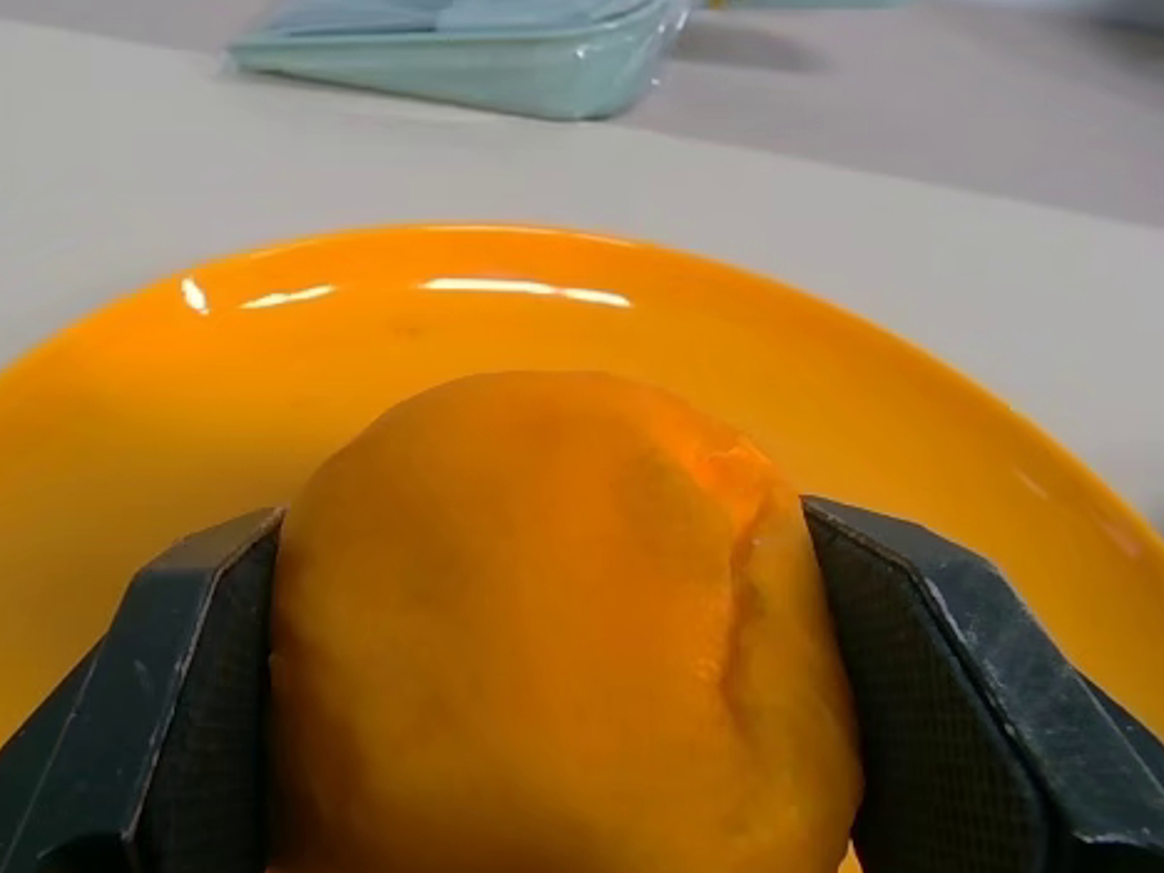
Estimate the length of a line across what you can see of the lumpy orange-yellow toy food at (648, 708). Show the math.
True span ≈ 4.8 cm
Opposite edges: (274, 708), (851, 708)
Apparent span = 851 − 274 = 577 px
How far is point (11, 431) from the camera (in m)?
0.151
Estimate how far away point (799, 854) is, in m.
0.072
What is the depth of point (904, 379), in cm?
18.7
